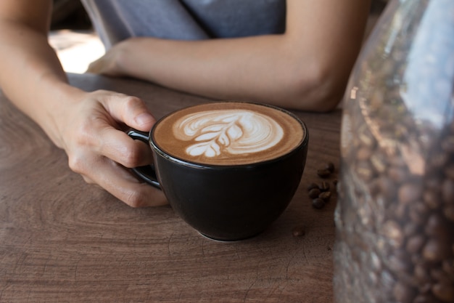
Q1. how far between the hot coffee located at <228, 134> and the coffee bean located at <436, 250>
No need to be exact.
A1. 18 cm.

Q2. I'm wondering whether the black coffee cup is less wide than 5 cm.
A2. No.

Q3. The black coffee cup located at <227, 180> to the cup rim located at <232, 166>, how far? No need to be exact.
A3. 1 cm.

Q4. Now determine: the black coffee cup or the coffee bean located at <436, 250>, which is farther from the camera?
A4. The black coffee cup.

